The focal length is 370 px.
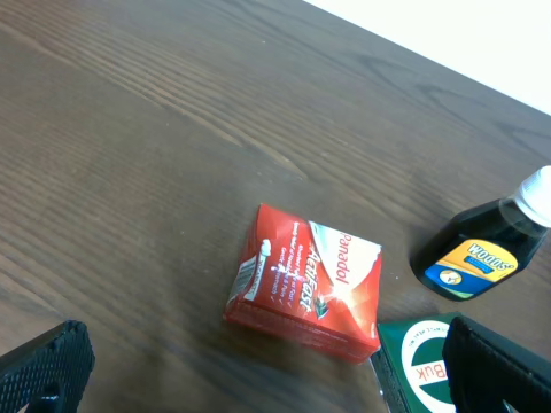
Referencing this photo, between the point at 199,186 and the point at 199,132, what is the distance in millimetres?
60

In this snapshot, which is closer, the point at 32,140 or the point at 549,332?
the point at 32,140

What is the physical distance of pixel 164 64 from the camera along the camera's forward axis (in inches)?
13.87

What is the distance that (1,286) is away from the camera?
0.628 ft

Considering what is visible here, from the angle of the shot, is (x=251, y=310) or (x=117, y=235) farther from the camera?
(x=117, y=235)

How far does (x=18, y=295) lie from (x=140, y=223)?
0.08 m

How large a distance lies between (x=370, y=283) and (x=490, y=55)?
0.46 metres

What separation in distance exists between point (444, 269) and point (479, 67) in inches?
16.04

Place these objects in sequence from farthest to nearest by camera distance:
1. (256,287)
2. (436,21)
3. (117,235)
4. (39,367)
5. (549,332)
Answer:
(436,21) > (549,332) > (117,235) > (256,287) > (39,367)

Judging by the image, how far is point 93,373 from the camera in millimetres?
181

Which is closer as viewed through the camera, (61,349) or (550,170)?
(61,349)

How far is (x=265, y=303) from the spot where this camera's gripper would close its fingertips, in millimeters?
105

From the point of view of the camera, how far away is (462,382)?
0.254 ft

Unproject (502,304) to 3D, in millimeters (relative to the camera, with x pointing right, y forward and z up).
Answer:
(175, 293, -76)

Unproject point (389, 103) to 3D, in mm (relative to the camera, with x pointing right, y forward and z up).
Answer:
(131, 434, 118)

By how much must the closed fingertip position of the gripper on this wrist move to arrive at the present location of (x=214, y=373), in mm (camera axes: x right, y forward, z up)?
(-28, 104, -56)

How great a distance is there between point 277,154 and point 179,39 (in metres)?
0.18

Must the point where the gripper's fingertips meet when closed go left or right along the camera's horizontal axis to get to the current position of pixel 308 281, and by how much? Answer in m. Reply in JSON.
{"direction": "right", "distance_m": 0.024}

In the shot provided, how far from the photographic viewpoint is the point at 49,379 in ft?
0.25

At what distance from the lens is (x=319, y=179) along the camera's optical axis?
1.043 ft

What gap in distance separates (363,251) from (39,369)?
198 mm

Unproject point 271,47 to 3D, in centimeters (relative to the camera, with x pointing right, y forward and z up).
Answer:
(-0.5, 43.4, 18.5)

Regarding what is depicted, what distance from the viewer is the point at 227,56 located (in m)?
0.39

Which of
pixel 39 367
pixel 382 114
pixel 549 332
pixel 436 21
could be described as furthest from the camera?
pixel 436 21

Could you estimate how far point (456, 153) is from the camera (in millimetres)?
409

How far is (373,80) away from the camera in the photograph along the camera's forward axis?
0.46 metres

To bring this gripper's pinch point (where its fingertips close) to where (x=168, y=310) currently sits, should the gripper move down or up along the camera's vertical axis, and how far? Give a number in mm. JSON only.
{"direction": "down", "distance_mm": 26}
